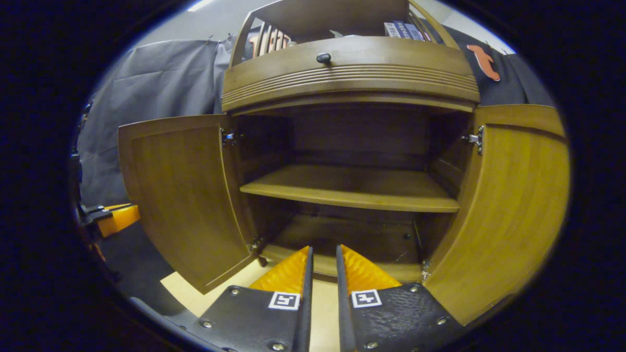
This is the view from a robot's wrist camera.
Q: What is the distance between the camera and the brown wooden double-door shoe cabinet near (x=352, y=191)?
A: 15.2 inches
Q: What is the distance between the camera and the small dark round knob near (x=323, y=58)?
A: 9.4 inches
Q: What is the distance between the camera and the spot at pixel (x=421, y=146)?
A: 21.0 inches
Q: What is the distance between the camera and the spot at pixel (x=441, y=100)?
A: 8.1 inches
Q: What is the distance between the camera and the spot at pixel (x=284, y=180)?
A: 19.0 inches
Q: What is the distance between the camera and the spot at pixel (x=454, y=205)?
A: 10.5 inches
